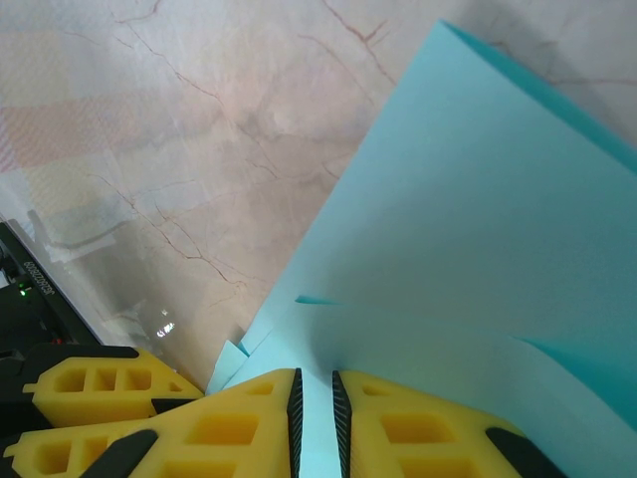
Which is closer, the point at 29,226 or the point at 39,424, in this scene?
the point at 39,424

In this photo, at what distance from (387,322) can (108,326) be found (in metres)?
0.22

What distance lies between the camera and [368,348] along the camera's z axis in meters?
0.08

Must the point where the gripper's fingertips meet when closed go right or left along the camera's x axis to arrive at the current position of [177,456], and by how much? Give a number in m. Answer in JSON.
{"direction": "left", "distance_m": 0.021}

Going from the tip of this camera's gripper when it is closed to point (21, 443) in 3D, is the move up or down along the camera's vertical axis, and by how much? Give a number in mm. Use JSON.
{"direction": "down", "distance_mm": 30}

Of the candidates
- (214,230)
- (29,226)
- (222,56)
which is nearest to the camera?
(222,56)

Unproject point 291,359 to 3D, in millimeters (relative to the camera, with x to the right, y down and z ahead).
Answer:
(-6, 32, 104)

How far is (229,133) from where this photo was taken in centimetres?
8.5

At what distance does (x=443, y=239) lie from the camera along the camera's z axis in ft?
0.20

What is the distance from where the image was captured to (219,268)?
112mm

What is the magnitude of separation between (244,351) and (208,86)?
0.08m

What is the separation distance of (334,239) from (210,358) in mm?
92

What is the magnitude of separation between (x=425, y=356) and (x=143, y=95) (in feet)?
0.31

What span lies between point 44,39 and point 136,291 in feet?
0.33

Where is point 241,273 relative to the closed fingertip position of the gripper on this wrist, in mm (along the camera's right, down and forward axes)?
(-21, -26, 13)

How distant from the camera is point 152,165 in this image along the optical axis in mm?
115

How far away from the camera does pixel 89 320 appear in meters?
0.27

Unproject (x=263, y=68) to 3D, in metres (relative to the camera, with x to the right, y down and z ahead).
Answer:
(-0.009, -0.031, 0.071)

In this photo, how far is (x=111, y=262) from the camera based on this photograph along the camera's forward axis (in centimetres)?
18.1

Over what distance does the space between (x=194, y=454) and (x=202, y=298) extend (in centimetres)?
7.5

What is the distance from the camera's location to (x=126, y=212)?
0.14 metres

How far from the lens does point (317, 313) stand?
88 millimetres

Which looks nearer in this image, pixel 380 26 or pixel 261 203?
pixel 380 26

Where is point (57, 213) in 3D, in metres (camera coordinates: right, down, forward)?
(-0.142, -0.015, 0.215)

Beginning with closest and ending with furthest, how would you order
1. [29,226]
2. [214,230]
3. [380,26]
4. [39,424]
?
[380,26] < [214,230] < [39,424] < [29,226]

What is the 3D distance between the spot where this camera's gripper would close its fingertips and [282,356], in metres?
0.02
